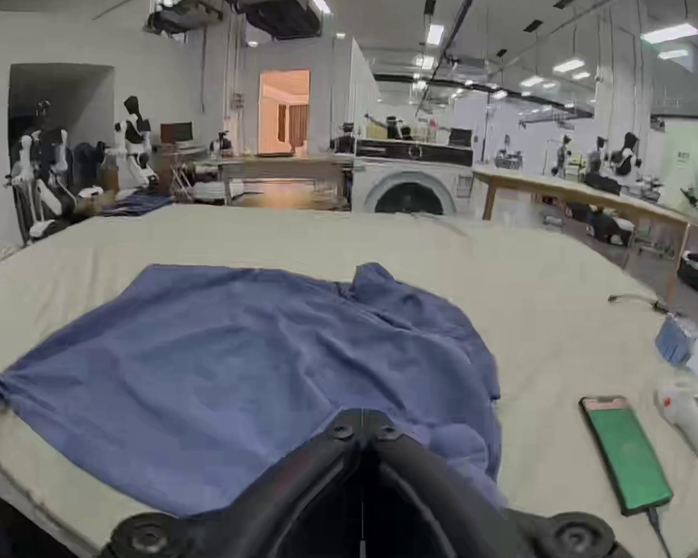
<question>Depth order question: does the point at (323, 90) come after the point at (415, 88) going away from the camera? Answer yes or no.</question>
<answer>No</answer>
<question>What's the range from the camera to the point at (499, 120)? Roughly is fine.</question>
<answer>Roughly 6.3 m</answer>
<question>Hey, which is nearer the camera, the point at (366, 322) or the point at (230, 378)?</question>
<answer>The point at (230, 378)</answer>
